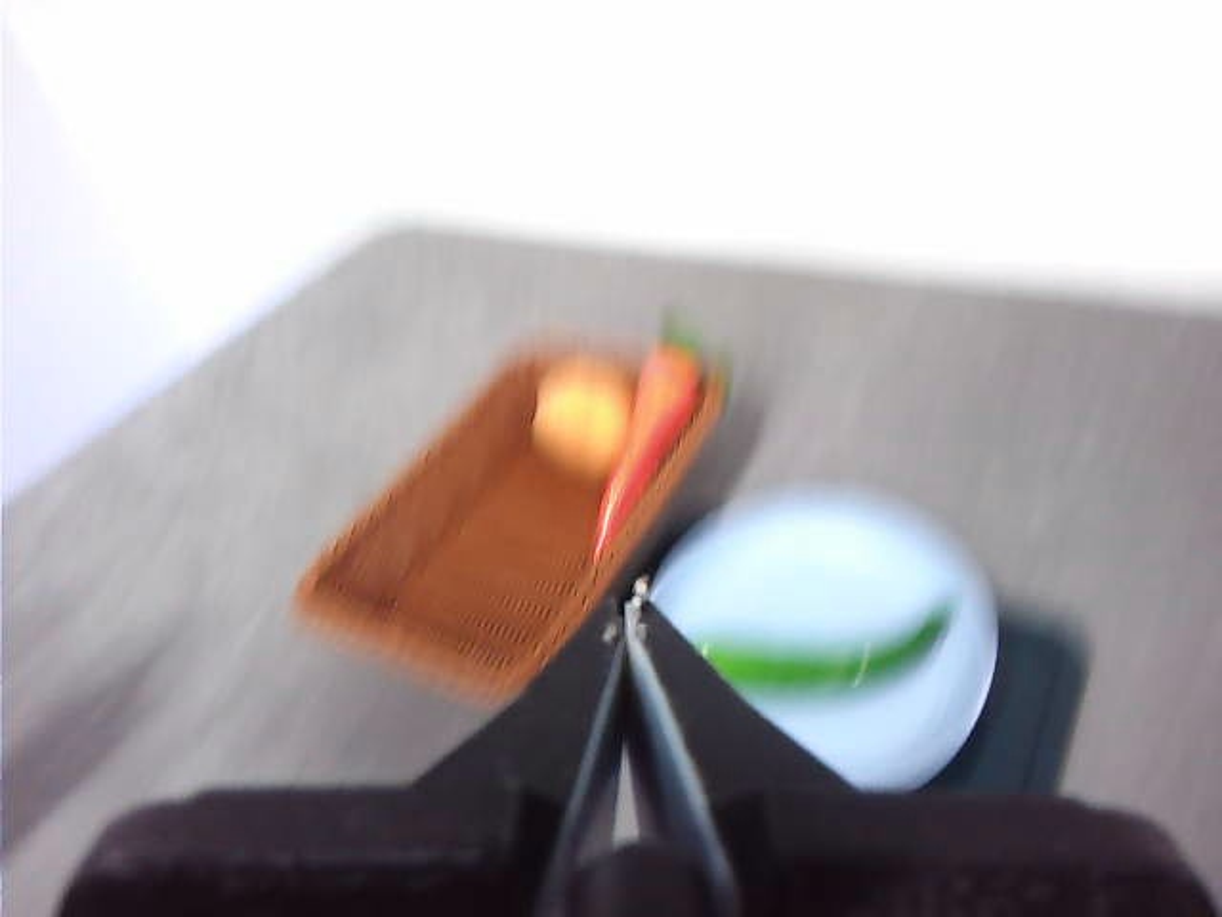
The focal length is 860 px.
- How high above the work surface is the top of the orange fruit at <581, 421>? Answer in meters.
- 0.070 m.
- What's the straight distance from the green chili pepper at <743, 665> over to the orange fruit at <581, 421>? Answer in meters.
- 0.217 m.
